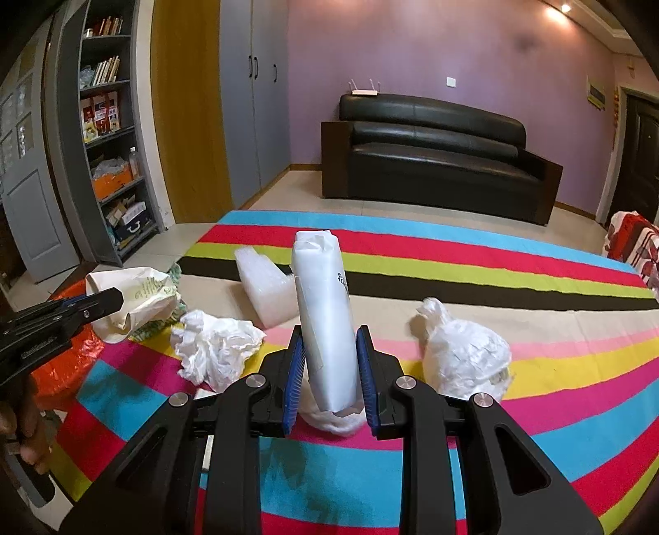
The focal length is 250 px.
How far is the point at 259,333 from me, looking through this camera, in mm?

210 mm

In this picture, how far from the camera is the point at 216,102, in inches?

39.9 in

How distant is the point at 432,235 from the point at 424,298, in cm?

16.3 cm

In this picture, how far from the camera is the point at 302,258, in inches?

4.9 in

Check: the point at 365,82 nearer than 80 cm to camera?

no

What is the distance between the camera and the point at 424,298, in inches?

11.4 in

